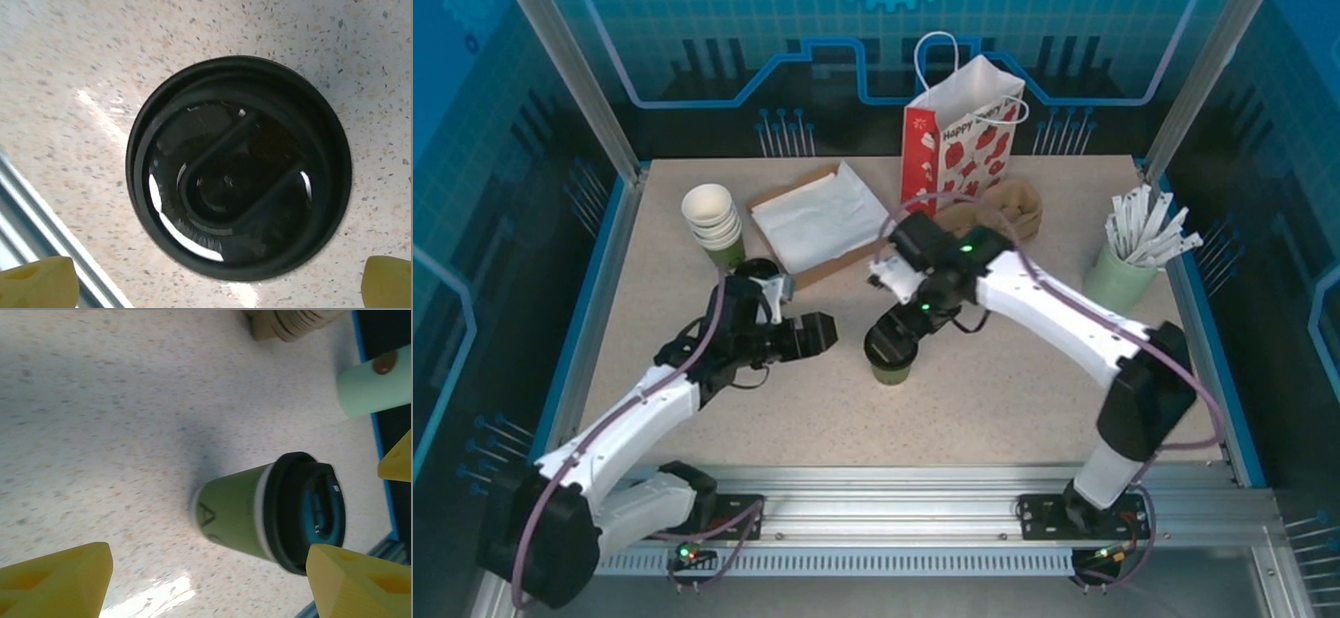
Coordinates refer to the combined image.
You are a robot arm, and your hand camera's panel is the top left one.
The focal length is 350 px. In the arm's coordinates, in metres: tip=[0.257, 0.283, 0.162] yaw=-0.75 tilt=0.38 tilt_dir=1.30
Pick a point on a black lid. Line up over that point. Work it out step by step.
Black lid: at (237, 169)
Where the gripper would land: (235, 228)
Offset right in the image ≈ 0.001 m
Offset up in the image ≈ 0.021 m
Image right, in the arm's axes = (cos(yaw), sin(yaw)) = (cos(-0.75), sin(-0.75)) = (0.732, -0.682)
Image up, in the arm's axes = (-sin(yaw), cos(yaw)) = (0.682, 0.732)
Move = offset right × image right + offset up × image up = 0.001 × (0.732, -0.682) + 0.021 × (0.682, 0.732) = (0.015, 0.015) m
Goal = tip + move = (0.257, 0.283) + (0.015, 0.015) = (0.272, 0.298) m
Distance to move = √(0.015² + 0.015²) = 0.021 m
Lined up to begin with (within 0.02 m)? 0.021 ≥ 0.02, so no
